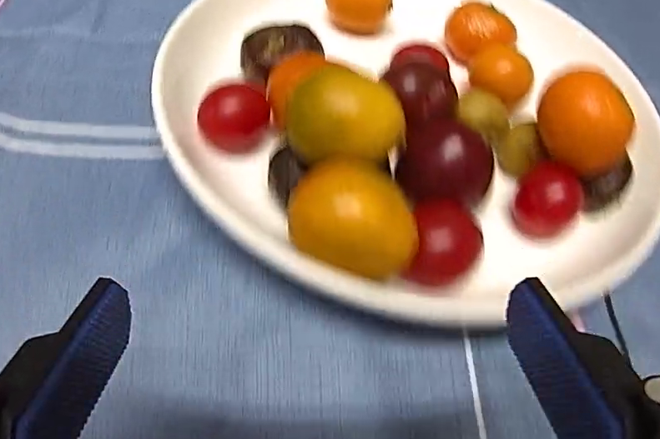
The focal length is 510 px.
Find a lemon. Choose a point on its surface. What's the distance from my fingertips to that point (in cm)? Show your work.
Where the fingertips would meet: at (315, 281), depth ≈ 13.1 cm
Lemon: at (344, 113), depth ≈ 16.9 cm
Ahead = object depth - fingertip depth = 16.9 - 13.1 = 3.8 cm
Right of the fingertips ≈ 0.9 cm
Down from the fingertips ≈ -4.6 cm
Distance = sqrt(ahead^2 + right^2 + down^2) = sqrt(3.8^2 + 0.9^2 + (-4.6)^2) = 6.0 cm
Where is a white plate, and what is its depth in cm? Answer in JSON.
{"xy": [617, 267], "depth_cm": 16.3}
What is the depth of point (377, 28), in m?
0.298
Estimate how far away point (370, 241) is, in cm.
15.1
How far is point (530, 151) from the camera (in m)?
0.215
